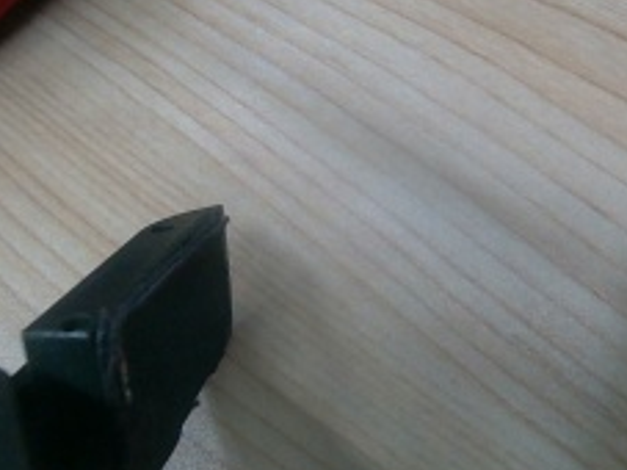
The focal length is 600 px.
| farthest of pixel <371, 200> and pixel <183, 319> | pixel <371, 200> |
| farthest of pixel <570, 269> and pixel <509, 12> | pixel <509, 12> |
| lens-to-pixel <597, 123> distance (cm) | 11.6 |
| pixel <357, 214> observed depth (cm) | 11.4 |
